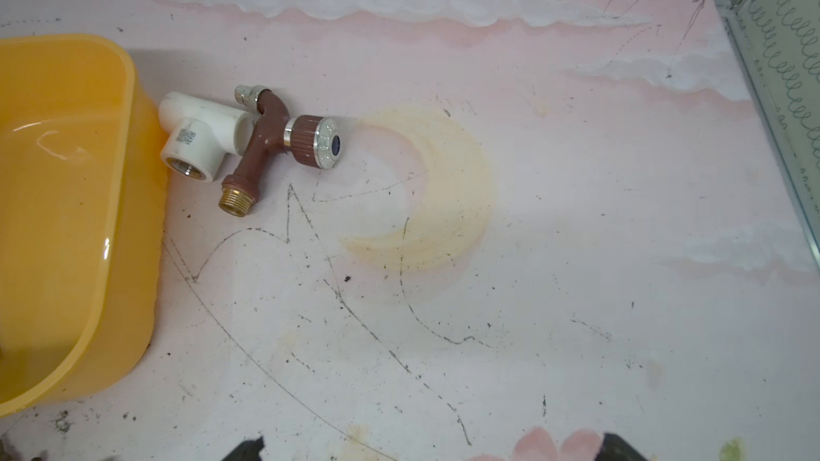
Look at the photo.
[request] Assuming grippers parked at each side edge of the image and the closer one picks things up, will the right gripper pick up the shallow yellow plastic storage box at (47, 177)?
(1) yes
(2) no
[reply] (2) no
[request] A card covers exactly one half of the image, left or right. Which half must it be if the shallow yellow plastic storage box at (47, 177) is showing?
(1) right
(2) left
[reply] (1) right
